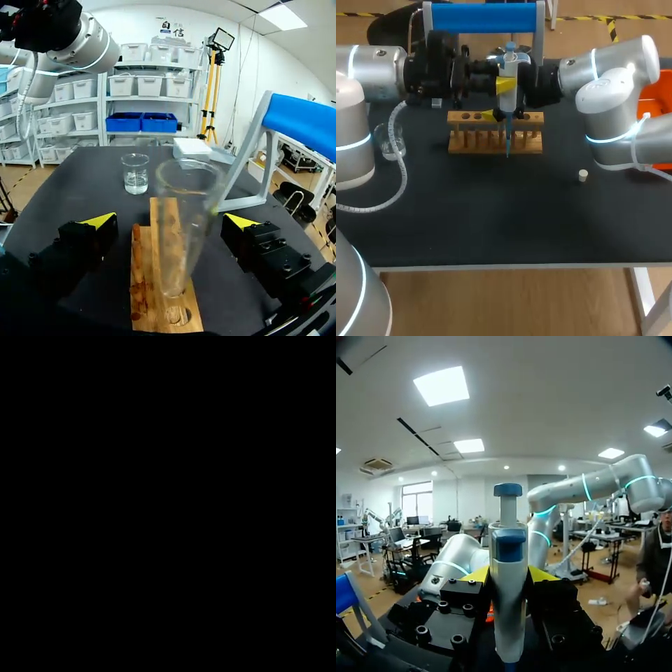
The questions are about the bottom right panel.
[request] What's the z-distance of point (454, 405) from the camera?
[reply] Close to 166.7 centimeters.
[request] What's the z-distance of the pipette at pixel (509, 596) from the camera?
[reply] Close to 9.5 centimeters.
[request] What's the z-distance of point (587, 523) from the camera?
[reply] Close to 446.6 centimeters.
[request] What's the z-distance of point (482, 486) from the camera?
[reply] Close to 528.9 centimeters.
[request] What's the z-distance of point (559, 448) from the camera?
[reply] Close to 340.0 centimeters.
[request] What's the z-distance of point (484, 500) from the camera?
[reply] Close to 524.3 centimeters.
